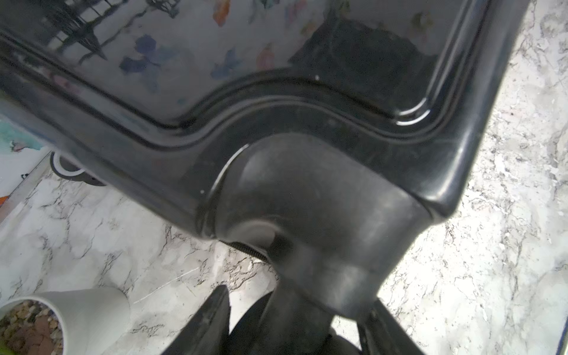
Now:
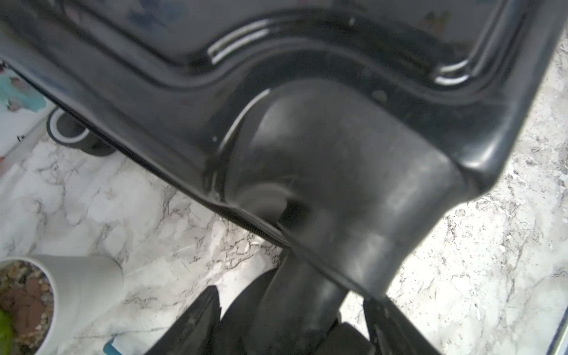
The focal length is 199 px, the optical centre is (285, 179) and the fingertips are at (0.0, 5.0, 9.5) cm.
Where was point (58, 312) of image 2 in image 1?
[67, 348]
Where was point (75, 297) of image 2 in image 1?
[83, 331]
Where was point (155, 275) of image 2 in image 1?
[161, 302]
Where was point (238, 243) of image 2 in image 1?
[241, 263]
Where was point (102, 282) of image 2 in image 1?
[109, 314]
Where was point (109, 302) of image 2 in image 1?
[117, 333]
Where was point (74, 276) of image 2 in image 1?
[81, 310]
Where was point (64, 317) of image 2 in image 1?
[73, 352]
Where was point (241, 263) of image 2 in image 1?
[245, 282]
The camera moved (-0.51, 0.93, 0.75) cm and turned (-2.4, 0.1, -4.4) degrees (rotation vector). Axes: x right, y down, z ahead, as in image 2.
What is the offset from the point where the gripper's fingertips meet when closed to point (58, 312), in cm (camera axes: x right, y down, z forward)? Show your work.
In image 1: (67, 348)
Lens distortion: small
Corrected for the turn = (67, 348) rotated by (2.4, -0.1, 4.4) degrees = (62, 318)
Disparity in y = 318 - 312 = 6 px, too small to triangulate
Estimated depth: about 16.9 cm
Right of the camera: about -19.4 cm
Down from the camera: about 10.6 cm
From the fingertips = (right, down, depth) - fingertips = (-19.4, 10.6, 16.9) - (0.0, 5.0, 9.5) = (-19.4, 5.6, 7.4) cm
Between the fingers? no
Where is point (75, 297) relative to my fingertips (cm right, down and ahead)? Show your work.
In image 1: (83, 331)
Lens distortion: small
Corrected for the turn = (83, 331) rotated by (2.4, -0.1, 4.4) degrees = (78, 303)
Disparity in y = 303 - 297 = 6 px, too small to triangulate
Estimated depth: about 18.3 cm
Right of the camera: about -19.5 cm
Down from the camera: about 10.1 cm
From the fingertips = (right, down, depth) - fingertips = (-19.5, 10.1, 18.3) - (0.0, 5.0, 9.5) = (-19.5, 5.1, 8.8) cm
Between the fingers? no
